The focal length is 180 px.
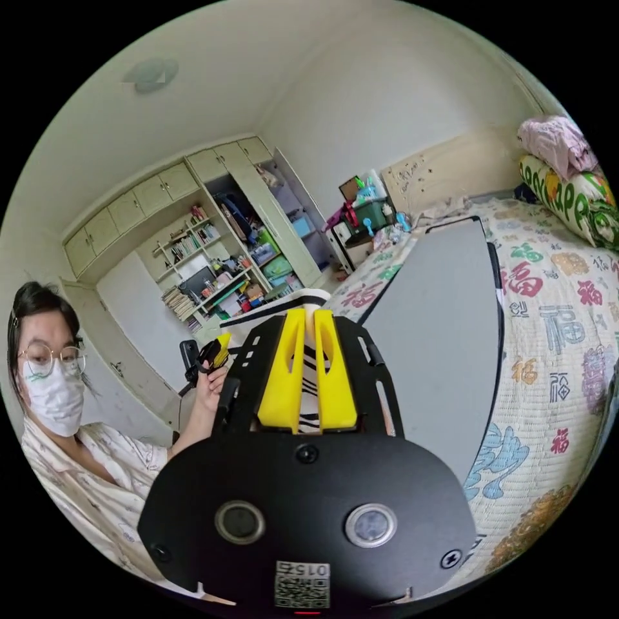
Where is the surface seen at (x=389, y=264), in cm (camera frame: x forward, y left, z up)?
(103.8, -51.1, 31.2)

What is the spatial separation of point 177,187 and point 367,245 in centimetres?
271.5

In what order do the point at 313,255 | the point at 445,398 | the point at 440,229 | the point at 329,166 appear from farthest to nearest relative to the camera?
the point at 313,255 → the point at 329,166 → the point at 440,229 → the point at 445,398

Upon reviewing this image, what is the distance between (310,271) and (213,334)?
175.2 centimetres

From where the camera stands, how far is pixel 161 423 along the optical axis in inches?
52.79

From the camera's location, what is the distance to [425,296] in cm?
57.9

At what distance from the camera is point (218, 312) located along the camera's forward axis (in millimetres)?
2473

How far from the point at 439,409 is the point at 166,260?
10.757 ft

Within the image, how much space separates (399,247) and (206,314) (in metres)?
2.403

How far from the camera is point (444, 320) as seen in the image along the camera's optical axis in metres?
0.440

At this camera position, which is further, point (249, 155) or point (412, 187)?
point (249, 155)

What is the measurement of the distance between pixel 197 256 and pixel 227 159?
5.265 feet

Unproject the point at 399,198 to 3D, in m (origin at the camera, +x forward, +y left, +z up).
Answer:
(1.647, -1.040, 1.292)

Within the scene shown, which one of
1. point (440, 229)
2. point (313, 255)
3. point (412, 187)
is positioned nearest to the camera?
point (440, 229)

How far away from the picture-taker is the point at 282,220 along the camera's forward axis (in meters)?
2.584

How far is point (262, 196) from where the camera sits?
7.850 ft

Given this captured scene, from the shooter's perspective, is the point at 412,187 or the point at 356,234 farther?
the point at 356,234

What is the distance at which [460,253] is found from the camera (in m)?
0.643

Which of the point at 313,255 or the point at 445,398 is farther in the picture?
the point at 313,255

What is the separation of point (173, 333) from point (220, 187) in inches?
93.53

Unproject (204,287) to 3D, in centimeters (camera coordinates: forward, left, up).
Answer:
(233.9, 146.3, 37.6)

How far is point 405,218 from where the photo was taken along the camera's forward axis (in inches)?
56.71

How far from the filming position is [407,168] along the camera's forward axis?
1.383 m
